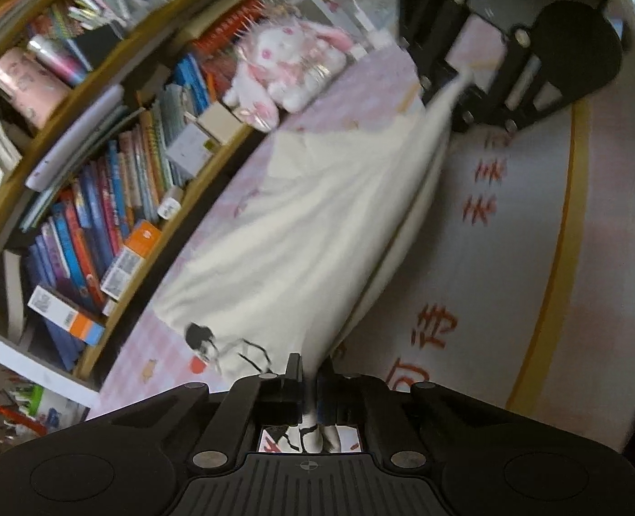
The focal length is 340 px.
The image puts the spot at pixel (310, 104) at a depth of 55 cm.
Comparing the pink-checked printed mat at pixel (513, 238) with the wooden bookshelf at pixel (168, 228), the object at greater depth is the wooden bookshelf.
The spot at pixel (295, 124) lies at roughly 53 cm from the camera.
